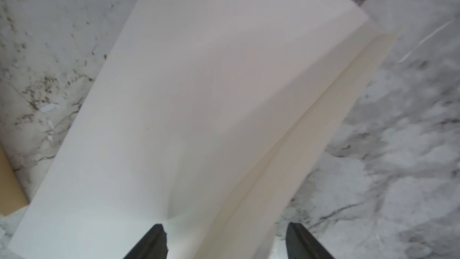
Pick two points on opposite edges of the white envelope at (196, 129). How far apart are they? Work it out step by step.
Physical size ≈ 12.4 cm
Endpoints: (98, 74), (298, 188)
Apparent size = sqrt((298 - 98)^2 + (188 - 74)^2) = 230 px
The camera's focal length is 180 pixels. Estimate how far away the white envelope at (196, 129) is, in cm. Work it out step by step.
Distance = focal length * physical size / apparent size = 180 * 12.4 / 230 = 9.7 cm
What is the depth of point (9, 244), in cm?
11.3
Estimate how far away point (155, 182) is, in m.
0.105
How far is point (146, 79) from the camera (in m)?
0.096
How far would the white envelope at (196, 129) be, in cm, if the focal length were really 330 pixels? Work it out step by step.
Distance = focal length * physical size / apparent size = 330 * 12.4 / 230 = 17.8 cm
